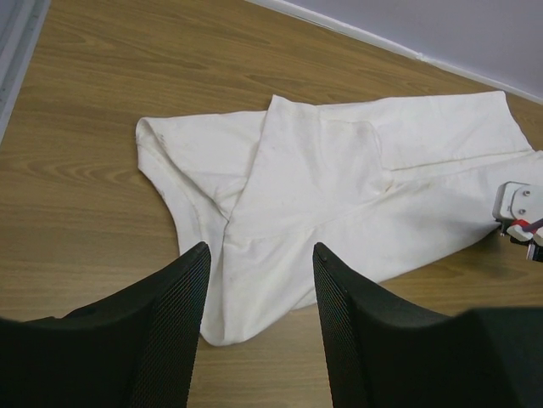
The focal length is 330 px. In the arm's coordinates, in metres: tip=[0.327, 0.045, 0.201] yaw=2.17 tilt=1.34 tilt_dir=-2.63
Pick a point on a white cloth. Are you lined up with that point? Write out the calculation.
White cloth: at (391, 180)
Going straight down, the gripper lands at: (196, 309)
Error right in the picture ≈ 0.234 m
Error up in the picture ≈ 0.174 m
Picture right, in the arm's axes = (cos(yaw), sin(yaw)) = (cos(2.17), sin(2.17)) = (-0.564, 0.826)
Picture up, in the arm's axes = (-sin(yaw), cos(yaw)) = (-0.826, -0.564)
Move = error right × picture right + error up × picture up = 0.234 × (-0.564, 0.826) + 0.174 × (-0.826, -0.564) = (-0.276, 0.095) m
Goal = tip + move = (0.327, 0.045) + (-0.276, 0.095) = (0.051, 0.140) m
Length of the move = √((-0.276)² + 0.095²) = 0.292 m
Lined up (within 0.02 m)? 0.292 ≥ 0.02, so no
